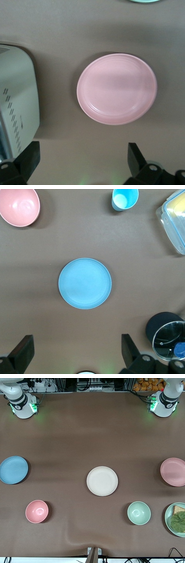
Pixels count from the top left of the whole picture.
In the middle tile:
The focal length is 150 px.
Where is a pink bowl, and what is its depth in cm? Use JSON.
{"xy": [18, 206], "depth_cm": 50.9}
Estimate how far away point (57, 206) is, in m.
0.520
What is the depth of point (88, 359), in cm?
66.8
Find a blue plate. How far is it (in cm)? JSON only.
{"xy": [84, 283], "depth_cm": 58.0}
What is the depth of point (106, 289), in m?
0.580
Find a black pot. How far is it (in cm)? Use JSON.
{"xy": [172, 335], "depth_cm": 60.9}
